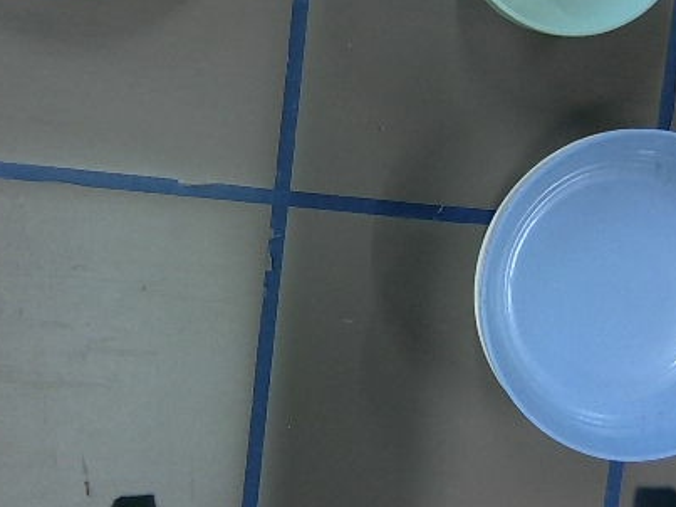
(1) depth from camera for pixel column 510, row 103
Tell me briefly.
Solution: Looks like 498 millimeters.
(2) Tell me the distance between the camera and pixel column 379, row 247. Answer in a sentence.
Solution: The camera is 501 millimeters from pixel column 379, row 247.
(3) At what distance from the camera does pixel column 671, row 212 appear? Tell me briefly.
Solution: 503 millimeters, roughly.
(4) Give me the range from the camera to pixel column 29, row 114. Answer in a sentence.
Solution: It's about 472 millimeters away.
